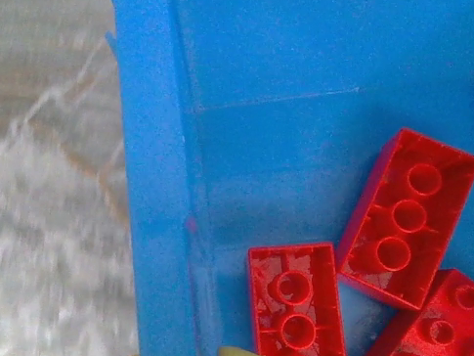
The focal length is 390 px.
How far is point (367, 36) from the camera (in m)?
0.139
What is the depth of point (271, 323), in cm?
14.1
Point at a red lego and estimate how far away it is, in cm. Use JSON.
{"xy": [407, 213], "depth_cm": 14.5}
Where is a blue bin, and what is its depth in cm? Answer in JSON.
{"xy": [265, 99], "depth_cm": 17.0}
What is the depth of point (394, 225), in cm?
14.1
